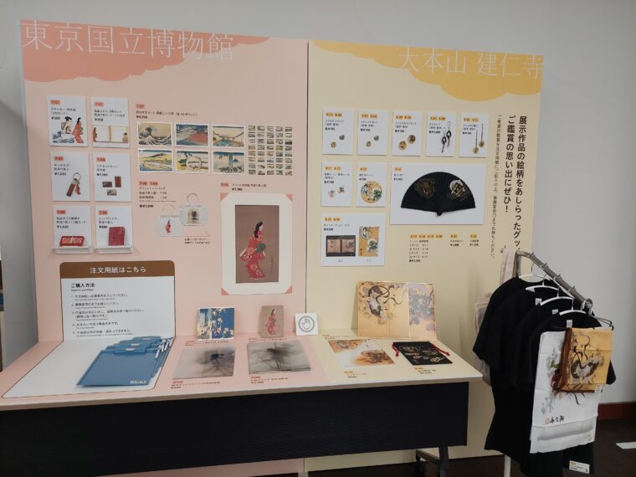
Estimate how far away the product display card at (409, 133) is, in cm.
213.3
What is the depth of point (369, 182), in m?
2.13
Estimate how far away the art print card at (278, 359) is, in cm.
181.6
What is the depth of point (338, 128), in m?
2.07
